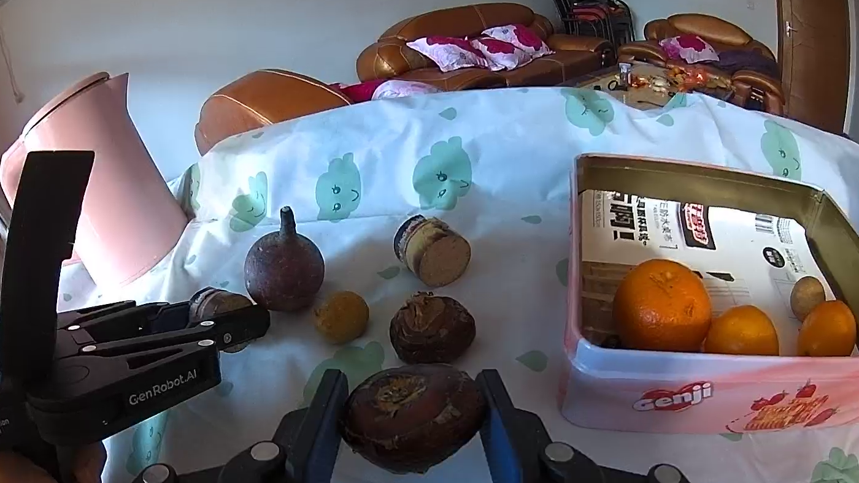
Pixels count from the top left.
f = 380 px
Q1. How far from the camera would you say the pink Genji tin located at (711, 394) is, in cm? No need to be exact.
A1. 10

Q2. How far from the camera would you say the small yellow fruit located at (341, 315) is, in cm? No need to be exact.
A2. 19

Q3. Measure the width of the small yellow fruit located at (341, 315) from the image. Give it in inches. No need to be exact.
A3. 1

